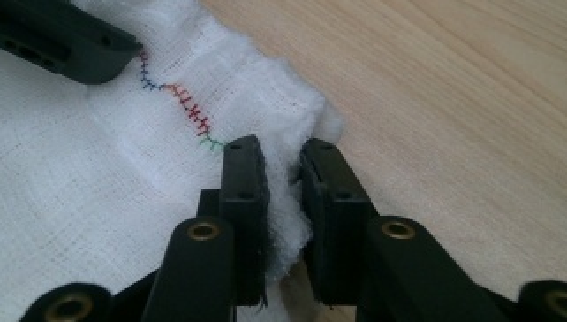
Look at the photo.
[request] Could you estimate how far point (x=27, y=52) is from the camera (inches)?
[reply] 3.7 inches
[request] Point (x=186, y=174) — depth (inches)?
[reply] 3.7 inches
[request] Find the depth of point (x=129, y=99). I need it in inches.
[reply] 4.0 inches
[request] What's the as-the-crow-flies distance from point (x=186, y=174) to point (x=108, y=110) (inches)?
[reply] 1.3 inches
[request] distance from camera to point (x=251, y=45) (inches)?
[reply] 4.3 inches
